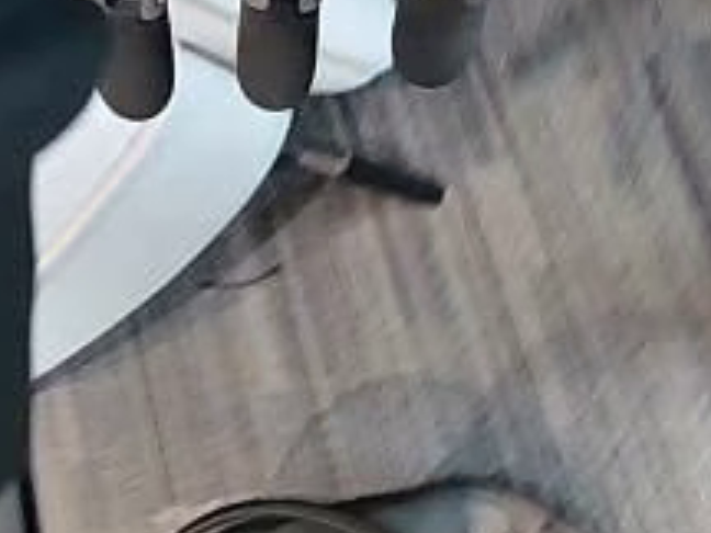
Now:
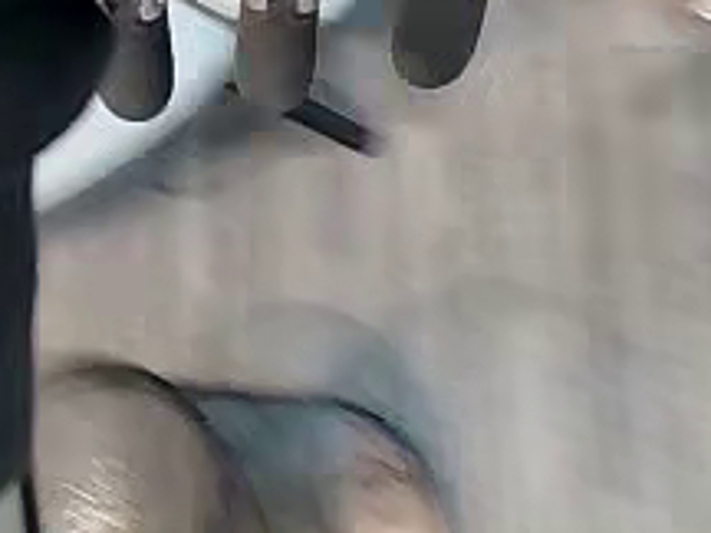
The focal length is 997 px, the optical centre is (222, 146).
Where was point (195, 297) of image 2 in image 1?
[275, 394]
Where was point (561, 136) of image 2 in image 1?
[642, 148]
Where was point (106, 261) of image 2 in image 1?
[164, 385]
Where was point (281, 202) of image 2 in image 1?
[351, 273]
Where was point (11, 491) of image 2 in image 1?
on the gripper
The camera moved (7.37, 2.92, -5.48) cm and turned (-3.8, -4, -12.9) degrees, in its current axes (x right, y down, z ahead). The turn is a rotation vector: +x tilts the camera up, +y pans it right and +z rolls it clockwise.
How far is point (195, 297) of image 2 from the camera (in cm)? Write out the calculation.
In image 1: (275, 394)
Lens distortion: small
Corrected for the turn = (275, 394) rotated by (3.8, 4, 12.9) degrees = (294, 339)
Shift in x = 294 - 195 = 99 px
Pixels from centre = 294 - 222 = 72 px
Depth = (focal length * move right - pixels from centre * move ahead) / shift = (997 * 7.37 - 72 * (-5.48)) / 99 = (7347.89 - (-394.56)) / 99 = 7742.45 / 99 = 78.2 cm
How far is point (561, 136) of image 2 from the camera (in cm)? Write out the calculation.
In image 1: (642, 148)
Lens distortion: small
Corrected for the turn = (642, 148) rotated by (3.8, 4, 12.9) degrees = (721, 186)
Shift in x = 721 - 561 = 160 px
Pixels from centre = 721 - 222 = 499 px
Depth = (focal length * move right - pixels from centre * move ahead) / shift = (997 * 7.37 - 499 * (-5.48)) / 160 = (7347.89 - (-2734.52)) / 160 = 10082.41 / 160 = 63.0 cm
